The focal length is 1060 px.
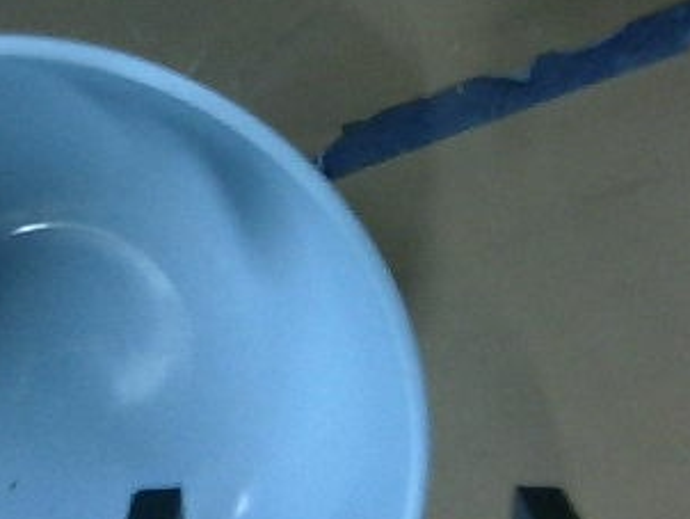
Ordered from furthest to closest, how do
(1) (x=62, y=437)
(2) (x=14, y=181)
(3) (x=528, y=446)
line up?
1. (3) (x=528, y=446)
2. (1) (x=62, y=437)
3. (2) (x=14, y=181)

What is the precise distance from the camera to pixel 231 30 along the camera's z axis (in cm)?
21.1

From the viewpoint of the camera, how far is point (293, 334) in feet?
0.698

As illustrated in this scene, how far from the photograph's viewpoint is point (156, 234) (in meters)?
0.211

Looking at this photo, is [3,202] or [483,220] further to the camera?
[483,220]

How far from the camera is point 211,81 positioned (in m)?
0.213

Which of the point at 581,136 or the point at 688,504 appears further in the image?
the point at 688,504

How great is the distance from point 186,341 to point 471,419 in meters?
0.067

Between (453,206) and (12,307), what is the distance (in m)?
0.094

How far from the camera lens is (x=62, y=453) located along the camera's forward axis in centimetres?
22.1

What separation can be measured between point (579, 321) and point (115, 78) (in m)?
0.119

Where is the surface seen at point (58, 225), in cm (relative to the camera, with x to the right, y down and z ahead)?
(-5.8, -0.7, 21.0)

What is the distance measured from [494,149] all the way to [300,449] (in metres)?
0.074

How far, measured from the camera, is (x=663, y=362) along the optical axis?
0.797ft

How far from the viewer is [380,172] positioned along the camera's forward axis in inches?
8.78

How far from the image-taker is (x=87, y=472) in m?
0.222

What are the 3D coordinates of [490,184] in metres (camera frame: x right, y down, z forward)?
(0.031, -0.016, 0.227)

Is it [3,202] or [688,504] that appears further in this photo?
[688,504]

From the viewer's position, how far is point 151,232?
0.211 meters

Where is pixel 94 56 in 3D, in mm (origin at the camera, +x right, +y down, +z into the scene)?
(-40, -32, 164)

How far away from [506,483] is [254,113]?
10.1 centimetres

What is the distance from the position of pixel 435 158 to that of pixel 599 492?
0.086 meters

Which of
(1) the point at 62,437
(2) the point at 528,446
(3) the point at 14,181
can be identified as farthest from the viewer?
(2) the point at 528,446
